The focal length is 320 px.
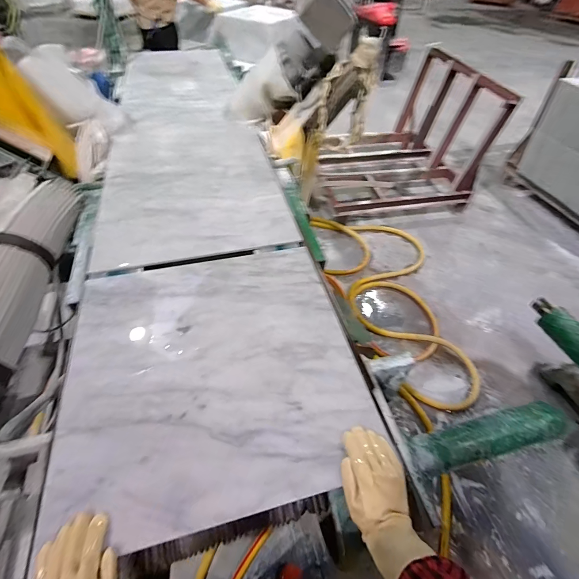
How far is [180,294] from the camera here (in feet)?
2.64

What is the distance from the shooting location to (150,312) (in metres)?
0.76

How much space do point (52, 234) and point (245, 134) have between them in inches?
32.88

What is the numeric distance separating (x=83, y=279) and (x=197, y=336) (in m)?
0.36

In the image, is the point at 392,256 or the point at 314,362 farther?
the point at 392,256

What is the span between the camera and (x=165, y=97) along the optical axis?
1586 millimetres

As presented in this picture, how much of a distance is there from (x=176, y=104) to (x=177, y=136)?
326 millimetres

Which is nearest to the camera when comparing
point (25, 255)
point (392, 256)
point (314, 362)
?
point (314, 362)

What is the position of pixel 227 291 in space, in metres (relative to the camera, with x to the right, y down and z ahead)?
(-0.158, 0.006, 0.813)

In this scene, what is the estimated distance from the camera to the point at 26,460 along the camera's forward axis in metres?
0.60

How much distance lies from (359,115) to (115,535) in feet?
5.11

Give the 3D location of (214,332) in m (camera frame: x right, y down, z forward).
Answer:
(-0.174, 0.099, 0.740)

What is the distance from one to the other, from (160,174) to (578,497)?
203.5 cm

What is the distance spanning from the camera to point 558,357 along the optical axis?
59.42 inches

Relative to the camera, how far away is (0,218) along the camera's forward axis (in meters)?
0.93

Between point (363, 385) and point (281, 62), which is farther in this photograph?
point (281, 62)

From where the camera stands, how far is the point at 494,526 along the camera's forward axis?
44.57 inches

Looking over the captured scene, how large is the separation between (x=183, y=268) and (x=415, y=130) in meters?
2.41

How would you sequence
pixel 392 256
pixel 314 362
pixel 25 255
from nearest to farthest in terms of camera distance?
pixel 314 362 < pixel 25 255 < pixel 392 256

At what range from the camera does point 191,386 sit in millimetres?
654

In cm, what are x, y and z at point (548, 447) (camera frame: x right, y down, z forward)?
(107.2, 65.3, 131.4)

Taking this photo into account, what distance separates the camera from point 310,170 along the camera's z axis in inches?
57.75

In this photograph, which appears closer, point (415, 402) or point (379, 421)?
point (379, 421)
